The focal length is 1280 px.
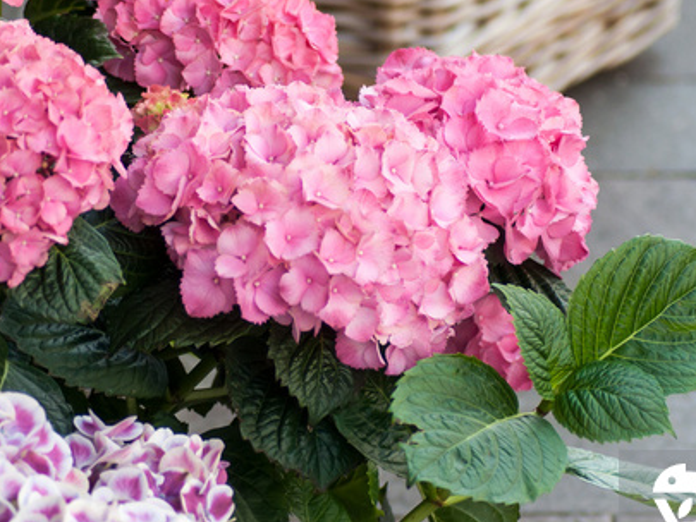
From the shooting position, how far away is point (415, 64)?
0.89 m

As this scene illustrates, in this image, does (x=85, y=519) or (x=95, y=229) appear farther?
(x=95, y=229)

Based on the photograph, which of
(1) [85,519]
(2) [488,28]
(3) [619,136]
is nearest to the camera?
(1) [85,519]

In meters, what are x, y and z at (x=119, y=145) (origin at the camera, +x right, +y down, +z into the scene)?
(-0.13, -0.06, 0.70)

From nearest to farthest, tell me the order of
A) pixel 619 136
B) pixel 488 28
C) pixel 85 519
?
pixel 85 519
pixel 488 28
pixel 619 136

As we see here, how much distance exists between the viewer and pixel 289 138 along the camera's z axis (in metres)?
0.72

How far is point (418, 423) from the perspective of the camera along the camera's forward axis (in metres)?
0.71

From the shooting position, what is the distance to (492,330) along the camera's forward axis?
791mm

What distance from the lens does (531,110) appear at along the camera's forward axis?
2.57 feet

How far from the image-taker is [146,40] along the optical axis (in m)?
0.90

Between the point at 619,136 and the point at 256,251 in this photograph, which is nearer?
the point at 256,251

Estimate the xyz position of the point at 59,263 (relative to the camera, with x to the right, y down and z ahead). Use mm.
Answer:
(-162, 1, 718)

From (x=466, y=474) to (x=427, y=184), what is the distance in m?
0.16

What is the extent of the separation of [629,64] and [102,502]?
2112 mm

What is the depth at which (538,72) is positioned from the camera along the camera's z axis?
2165mm

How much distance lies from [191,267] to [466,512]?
0.85 ft

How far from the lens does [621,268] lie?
2.61 feet

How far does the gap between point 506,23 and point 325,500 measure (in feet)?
4.15

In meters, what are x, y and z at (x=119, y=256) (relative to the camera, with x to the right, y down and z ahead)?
(-0.14, 0.00, 0.80)

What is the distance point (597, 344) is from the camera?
800mm

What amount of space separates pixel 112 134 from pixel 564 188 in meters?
0.27

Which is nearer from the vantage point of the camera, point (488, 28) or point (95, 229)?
point (95, 229)

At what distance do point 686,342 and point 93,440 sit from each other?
0.36 m
